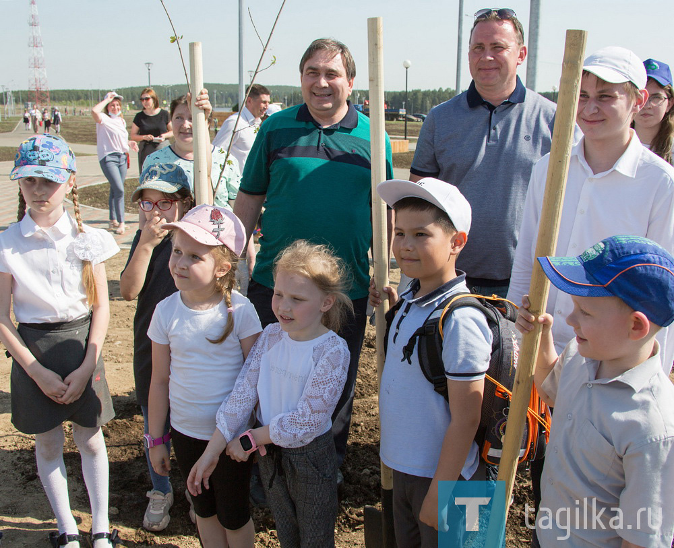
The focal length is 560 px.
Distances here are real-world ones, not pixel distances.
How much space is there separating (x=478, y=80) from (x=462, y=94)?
212mm

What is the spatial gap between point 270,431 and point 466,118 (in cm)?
181

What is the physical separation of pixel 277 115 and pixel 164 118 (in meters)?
6.01

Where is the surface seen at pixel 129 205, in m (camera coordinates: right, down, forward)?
(-4.20, -1.37, 11.41)

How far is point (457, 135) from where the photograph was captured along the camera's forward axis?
9.36ft

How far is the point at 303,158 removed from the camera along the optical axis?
2758mm

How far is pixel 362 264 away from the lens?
2.92 meters

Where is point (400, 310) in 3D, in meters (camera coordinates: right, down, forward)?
(0.24, 0.14, 2.18)

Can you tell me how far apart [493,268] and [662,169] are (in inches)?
36.4

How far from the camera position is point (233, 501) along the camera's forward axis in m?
2.26

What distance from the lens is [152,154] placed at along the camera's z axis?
337 centimetres

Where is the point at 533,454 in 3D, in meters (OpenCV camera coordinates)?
(0.70, 0.64, 2.01)

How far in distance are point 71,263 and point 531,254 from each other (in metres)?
2.03

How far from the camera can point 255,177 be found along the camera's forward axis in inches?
115

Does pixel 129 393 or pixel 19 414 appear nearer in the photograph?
pixel 19 414

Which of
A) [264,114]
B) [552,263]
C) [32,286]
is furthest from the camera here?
[264,114]

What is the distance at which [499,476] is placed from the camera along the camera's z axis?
75.6 inches

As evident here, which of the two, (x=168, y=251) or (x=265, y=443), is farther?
(x=168, y=251)

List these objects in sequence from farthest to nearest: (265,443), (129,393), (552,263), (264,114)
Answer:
1. (264,114)
2. (129,393)
3. (265,443)
4. (552,263)

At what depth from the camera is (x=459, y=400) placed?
5.93 ft

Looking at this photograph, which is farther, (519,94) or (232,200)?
(232,200)

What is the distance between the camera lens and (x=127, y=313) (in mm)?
5805

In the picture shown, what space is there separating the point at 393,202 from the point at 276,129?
3.18 ft
